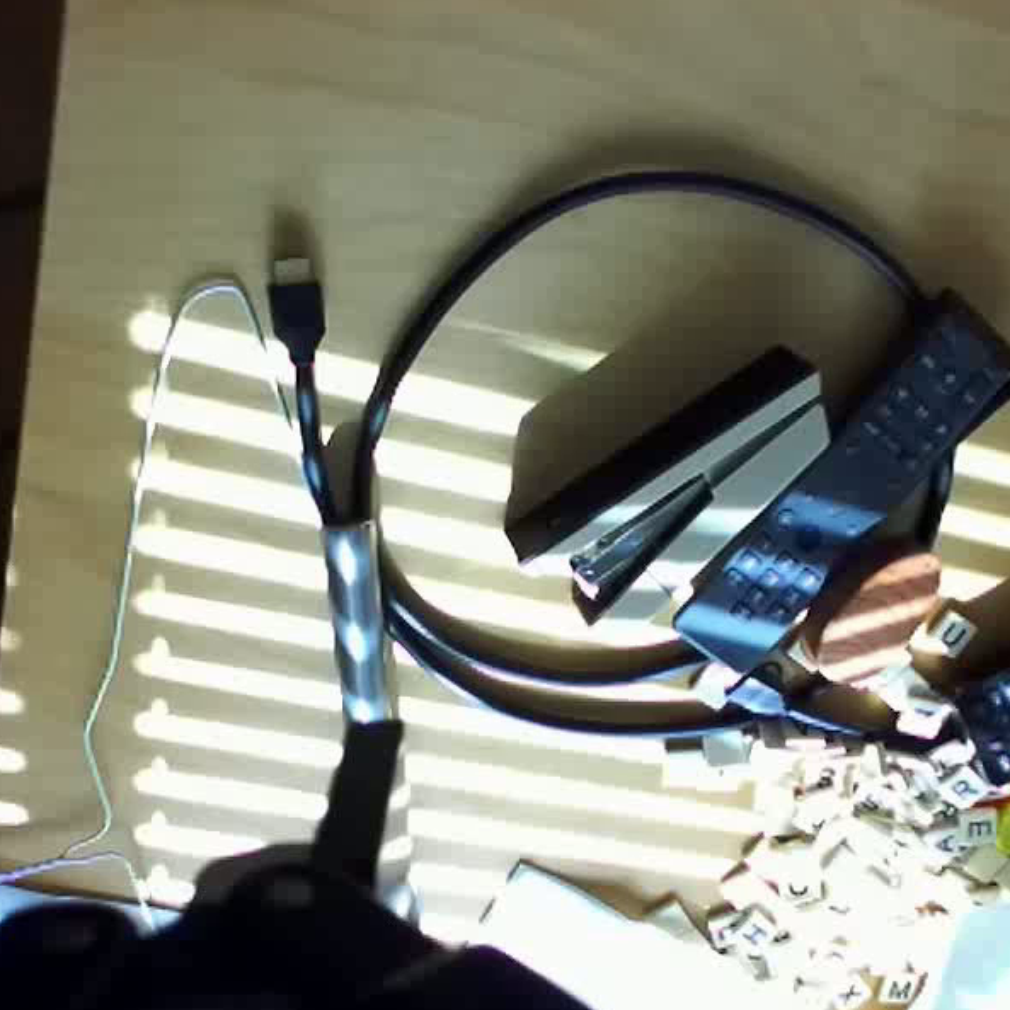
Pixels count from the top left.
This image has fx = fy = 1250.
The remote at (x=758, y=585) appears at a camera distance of 535 millimetres.
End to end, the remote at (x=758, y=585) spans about 177 millimetres.
